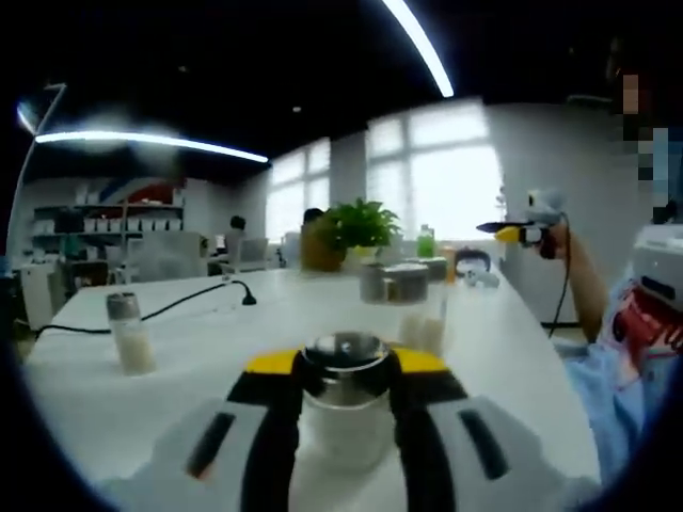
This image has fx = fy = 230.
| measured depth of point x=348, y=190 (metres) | 3.10 |
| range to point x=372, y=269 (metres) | 0.16 |
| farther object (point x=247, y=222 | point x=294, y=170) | point x=247, y=222 |
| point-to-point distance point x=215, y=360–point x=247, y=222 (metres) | 5.05 |
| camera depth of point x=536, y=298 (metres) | 1.69 |
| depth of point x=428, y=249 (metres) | 0.79 |
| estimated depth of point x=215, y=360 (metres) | 0.22 |
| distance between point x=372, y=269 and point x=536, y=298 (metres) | 2.54 |
